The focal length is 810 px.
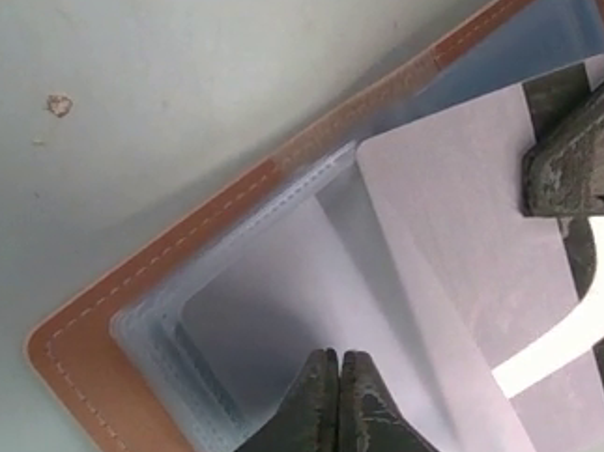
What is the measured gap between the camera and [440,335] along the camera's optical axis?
0.164m

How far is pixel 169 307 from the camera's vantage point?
14.9 centimetres

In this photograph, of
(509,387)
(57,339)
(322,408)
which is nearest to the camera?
(322,408)

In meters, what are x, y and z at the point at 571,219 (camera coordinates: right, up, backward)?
(0.057, 0.001, -0.166)

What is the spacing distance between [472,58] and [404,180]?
4.1 centimetres

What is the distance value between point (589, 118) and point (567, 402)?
2.46 inches

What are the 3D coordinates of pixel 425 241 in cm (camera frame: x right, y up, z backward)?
(2.5, -0.3, -16.1)

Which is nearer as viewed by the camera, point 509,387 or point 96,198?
point 96,198

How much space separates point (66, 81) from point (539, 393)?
114 mm

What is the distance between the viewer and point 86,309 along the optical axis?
143 millimetres

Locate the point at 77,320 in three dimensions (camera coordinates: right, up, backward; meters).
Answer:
(-0.039, -0.017, -0.142)

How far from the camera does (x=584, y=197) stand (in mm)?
158

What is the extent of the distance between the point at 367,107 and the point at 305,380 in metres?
0.068

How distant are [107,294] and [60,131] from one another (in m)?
0.029

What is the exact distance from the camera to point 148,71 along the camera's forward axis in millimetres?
148

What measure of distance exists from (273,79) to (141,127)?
2.9cm

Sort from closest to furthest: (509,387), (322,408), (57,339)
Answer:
1. (322,408)
2. (57,339)
3. (509,387)

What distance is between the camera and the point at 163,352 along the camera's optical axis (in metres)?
0.148

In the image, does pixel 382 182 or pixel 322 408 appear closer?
pixel 322 408

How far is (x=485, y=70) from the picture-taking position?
18.4cm

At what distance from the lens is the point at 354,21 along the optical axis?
16.9 centimetres

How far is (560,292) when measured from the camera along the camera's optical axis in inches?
6.58

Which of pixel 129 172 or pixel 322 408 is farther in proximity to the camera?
pixel 129 172
